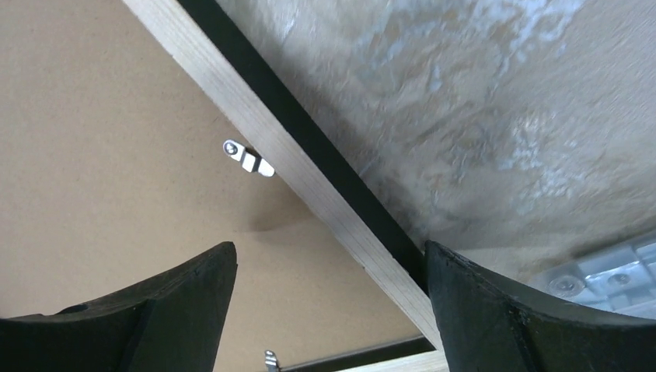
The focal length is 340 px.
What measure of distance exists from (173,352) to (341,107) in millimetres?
95

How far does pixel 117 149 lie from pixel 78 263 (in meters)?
0.113

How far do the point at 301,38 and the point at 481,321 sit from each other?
0.105 meters

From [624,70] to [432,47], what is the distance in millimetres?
56

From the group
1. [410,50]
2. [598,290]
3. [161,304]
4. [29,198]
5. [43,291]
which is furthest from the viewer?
[43,291]

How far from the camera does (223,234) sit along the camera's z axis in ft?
0.581

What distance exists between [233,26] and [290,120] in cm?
3.8

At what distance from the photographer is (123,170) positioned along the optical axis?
17.0 centimetres

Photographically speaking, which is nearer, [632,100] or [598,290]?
[632,100]

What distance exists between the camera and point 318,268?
0.173 metres

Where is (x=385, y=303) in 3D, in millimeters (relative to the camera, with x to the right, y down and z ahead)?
(30, 61, 174)

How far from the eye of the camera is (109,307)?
74mm

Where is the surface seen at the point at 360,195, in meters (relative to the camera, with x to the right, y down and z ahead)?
(0.013, 0.004, 0.139)

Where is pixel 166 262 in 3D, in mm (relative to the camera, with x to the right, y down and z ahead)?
(-96, 46, 201)

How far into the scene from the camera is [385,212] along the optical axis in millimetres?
147

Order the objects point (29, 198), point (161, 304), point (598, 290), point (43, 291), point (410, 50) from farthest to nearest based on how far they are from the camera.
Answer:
point (43, 291) → point (29, 198) → point (598, 290) → point (410, 50) → point (161, 304)

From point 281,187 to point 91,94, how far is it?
3.72 inches

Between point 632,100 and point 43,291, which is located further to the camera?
point 43,291

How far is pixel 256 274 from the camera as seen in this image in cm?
18.6

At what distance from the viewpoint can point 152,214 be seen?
0.182 metres

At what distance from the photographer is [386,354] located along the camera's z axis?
0.611 feet

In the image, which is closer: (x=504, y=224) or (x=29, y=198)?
(x=504, y=224)

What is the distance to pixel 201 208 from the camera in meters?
0.171
